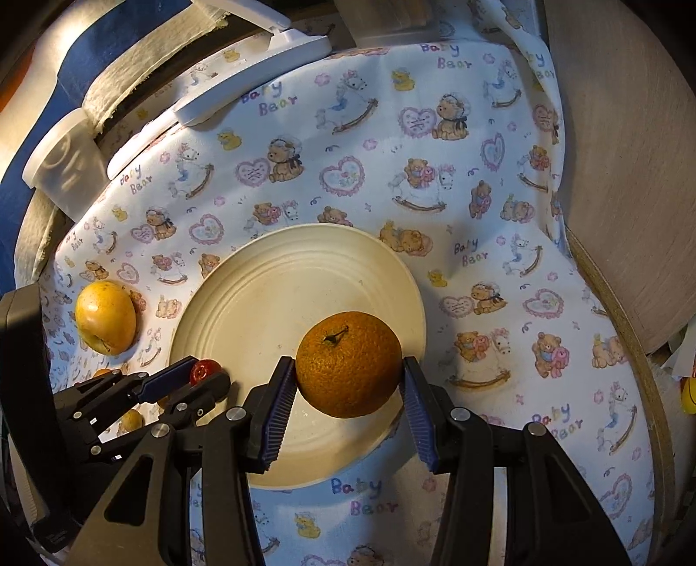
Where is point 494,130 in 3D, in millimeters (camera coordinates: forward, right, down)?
(160, 117, -130)

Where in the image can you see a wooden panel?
[631,174]

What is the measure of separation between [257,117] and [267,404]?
0.178 metres

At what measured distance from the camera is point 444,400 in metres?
0.087

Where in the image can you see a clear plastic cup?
[65, 166]

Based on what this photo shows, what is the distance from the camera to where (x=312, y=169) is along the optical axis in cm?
19.2

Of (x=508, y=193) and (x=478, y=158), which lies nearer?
(x=478, y=158)

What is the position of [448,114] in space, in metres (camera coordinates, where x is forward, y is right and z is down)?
(0.154, 0.074, -0.132)

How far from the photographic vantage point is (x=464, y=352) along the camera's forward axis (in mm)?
162

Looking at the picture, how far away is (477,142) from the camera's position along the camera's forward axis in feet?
0.539

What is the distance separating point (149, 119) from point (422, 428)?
1.243ft

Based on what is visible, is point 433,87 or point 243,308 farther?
point 243,308

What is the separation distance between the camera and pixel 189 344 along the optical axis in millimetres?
195

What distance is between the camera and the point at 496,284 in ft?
0.654

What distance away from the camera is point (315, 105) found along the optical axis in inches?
5.91

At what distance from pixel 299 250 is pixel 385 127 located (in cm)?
12.1

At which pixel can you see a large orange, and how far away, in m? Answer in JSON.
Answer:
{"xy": [348, 364], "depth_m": 0.102}

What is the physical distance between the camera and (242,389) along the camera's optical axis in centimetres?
17.2

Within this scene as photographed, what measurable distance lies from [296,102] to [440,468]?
0.688 feet

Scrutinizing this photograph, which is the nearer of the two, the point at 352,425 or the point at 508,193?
the point at 352,425
